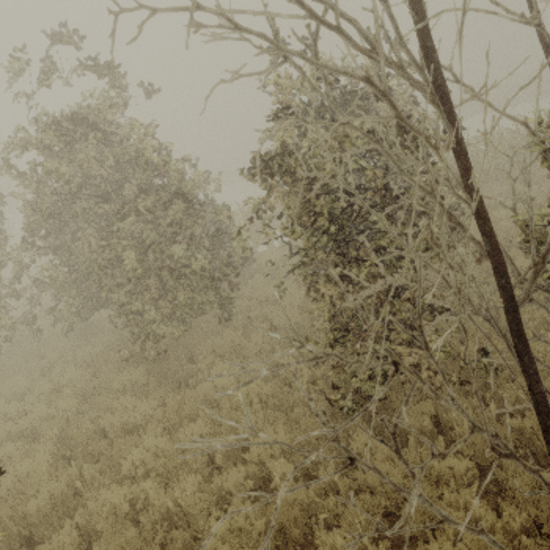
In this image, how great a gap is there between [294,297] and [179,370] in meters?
3.13

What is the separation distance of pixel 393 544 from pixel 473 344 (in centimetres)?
320

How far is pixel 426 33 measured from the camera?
3.45m

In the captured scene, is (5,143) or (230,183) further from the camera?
(230,183)

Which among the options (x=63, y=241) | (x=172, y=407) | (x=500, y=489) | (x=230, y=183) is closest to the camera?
(x=500, y=489)

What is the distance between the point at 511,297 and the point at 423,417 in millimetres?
3221

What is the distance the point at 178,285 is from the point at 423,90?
7.13m

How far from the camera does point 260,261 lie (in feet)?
50.9

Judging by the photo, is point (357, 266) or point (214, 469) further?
point (214, 469)

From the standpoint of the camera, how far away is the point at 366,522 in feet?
18.9

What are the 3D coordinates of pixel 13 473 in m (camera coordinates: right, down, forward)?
(-3.86, 2.85, 7.52)

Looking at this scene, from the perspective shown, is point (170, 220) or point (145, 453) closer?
point (145, 453)

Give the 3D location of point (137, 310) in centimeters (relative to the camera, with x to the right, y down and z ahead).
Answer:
(-262, 62, 942)

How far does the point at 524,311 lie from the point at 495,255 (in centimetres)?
568

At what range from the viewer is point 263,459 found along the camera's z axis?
6.93m

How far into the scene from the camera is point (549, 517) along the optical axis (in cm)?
525

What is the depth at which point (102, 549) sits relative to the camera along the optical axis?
6.22 m

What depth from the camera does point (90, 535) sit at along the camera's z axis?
687 centimetres

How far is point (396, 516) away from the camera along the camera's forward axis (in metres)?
6.10

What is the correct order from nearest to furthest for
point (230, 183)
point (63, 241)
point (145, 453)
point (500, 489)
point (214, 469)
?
point (500, 489), point (214, 469), point (145, 453), point (63, 241), point (230, 183)
